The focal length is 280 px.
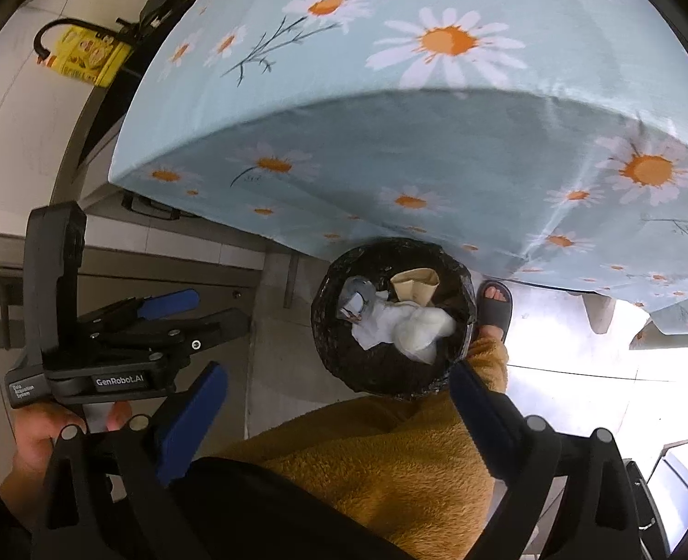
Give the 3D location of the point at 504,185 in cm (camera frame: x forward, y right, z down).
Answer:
(12.6, 8.5, -5.0)

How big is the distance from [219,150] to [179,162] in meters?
0.042

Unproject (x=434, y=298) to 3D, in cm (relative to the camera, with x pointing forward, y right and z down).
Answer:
(48.4, 16.1, 3.3)

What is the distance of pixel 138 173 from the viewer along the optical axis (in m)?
0.173

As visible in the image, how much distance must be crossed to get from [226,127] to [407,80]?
0.087 metres

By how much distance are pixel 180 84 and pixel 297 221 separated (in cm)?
22.2

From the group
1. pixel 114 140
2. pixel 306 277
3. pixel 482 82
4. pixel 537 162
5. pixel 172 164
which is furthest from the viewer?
pixel 306 277

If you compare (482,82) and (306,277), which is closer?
(482,82)

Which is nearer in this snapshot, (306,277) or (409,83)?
(409,83)

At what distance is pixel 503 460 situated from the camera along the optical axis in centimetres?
6.1

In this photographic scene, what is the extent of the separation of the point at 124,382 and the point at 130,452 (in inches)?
2.76

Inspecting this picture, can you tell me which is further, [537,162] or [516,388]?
[516,388]

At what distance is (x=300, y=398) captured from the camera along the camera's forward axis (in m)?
1.071

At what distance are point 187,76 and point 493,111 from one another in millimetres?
197

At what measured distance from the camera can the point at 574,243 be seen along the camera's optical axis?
17.2cm

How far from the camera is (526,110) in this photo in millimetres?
66

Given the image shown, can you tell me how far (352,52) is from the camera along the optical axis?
0.082 m

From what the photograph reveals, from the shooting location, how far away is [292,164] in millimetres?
158

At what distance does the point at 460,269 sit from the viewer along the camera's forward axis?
1.204 feet

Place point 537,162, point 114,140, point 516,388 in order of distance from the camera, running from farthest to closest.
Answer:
point 516,388 > point 114,140 > point 537,162

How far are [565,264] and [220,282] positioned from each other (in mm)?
1012

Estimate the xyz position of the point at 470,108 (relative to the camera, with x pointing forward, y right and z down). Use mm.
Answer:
(76, 43, -58)

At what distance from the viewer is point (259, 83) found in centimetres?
10.2
